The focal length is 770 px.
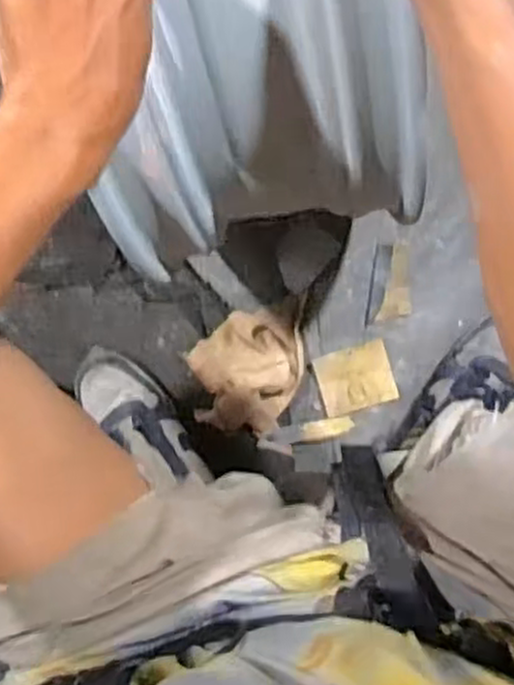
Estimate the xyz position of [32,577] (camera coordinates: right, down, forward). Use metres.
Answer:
(-0.143, 0.150, 0.485)

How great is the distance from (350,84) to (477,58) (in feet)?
0.391

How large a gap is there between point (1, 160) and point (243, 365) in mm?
477

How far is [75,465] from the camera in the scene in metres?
0.507

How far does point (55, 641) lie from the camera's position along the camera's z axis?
1.612 feet

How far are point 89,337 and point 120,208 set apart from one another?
38.3 centimetres

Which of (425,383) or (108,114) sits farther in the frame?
(425,383)

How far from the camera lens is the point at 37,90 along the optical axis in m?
0.367

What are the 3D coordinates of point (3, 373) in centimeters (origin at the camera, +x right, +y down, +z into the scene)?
(-16.0, 2.0, 48.5)

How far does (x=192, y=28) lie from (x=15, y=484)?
296 mm

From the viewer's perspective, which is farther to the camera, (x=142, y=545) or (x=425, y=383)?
(x=425, y=383)

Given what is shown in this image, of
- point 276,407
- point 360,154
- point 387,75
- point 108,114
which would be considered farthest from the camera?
point 276,407

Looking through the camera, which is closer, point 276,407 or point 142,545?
point 142,545

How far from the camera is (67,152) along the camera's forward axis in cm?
37.7

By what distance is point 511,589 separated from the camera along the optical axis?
1.624 feet

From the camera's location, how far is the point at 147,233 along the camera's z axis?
0.544 meters

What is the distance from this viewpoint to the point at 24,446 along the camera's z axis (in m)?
0.486

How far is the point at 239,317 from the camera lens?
81.3 cm

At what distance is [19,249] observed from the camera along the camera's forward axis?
0.373m

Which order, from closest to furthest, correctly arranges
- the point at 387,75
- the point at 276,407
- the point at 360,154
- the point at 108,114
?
the point at 108,114, the point at 387,75, the point at 360,154, the point at 276,407

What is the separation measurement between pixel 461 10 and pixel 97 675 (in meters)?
0.438

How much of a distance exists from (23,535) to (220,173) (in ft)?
0.903

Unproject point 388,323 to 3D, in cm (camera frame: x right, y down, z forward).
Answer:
(14.0, -2.0, 83.0)
